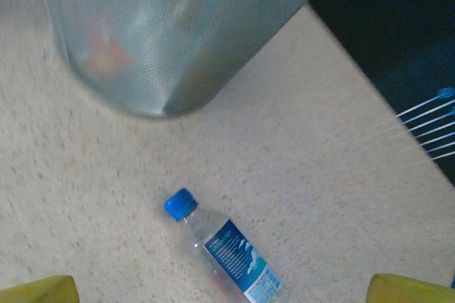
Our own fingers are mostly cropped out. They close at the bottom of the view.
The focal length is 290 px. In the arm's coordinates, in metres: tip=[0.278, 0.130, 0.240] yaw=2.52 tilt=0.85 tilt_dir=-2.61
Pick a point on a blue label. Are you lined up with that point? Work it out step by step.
Blue label: pixel (241, 261)
Spot straight below the gripper: (125, 276)
Offset right in the image ≈ 0.101 m
Offset up in the image ≈ 0.013 m
Image right, in the arm's axes = (cos(yaw), sin(yaw)) = (cos(2.52), sin(2.52)) = (-0.813, 0.582)
Image up, in the arm's axes = (-sin(yaw), cos(yaw)) = (-0.582, -0.813)
Move = offset right · image right + offset up · image up = 0.101 · (-0.813, 0.582) + 0.013 · (-0.582, -0.813) = (-0.090, 0.048) m
New position = tip + move = (0.278, 0.130) + (-0.090, 0.048) = (0.188, 0.178) m
Distance to move = √((-0.090)² + 0.048²) = 0.102 m
Lined up (within 0.02 m)? 0.102 ≥ 0.02, so no
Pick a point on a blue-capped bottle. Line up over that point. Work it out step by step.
Blue-capped bottle: pixel (258, 293)
Spot straight below the gripper: (125, 276)
Offset right in the image ≈ 0.120 m
Offset up in the image ≈ -0.016 m
Image right, in the arm's axes = (cos(yaw), sin(yaw)) = (cos(2.52), sin(2.52)) = (-0.813, 0.582)
Image up, in the arm's axes = (-sin(yaw), cos(yaw)) = (-0.582, -0.813)
Move = offset right · image right + offset up · image up = 0.120 · (-0.813, 0.582) + (-0.016) · (-0.582, -0.813) = (-0.088, 0.083) m
New position = tip + move = (0.278, 0.130) + (-0.088, 0.083) = (0.190, 0.213) m
Distance to move = √((-0.088)² + 0.083²) = 0.121 m
Lined up to begin with (within 0.02 m)? 0.121 ≥ 0.02, so no
